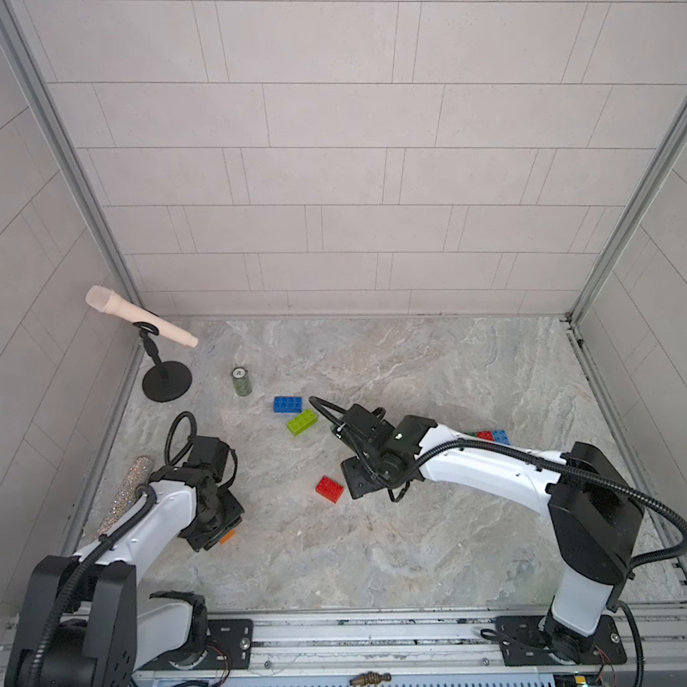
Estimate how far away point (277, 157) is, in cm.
91.9
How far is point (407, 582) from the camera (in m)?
0.803
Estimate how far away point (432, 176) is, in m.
0.955
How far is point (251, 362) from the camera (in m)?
1.111
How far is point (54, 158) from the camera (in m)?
0.875
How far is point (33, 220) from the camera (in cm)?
83.3
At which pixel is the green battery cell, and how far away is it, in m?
(240, 376), 1.011 m
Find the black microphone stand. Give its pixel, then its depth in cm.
(167, 382), 105.7 cm
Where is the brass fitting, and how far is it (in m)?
(369, 679), 0.696 m
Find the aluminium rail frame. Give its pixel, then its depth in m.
(301, 659), 0.724 m
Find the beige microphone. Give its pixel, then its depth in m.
(105, 299), 0.843 m
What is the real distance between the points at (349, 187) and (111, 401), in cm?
74.6
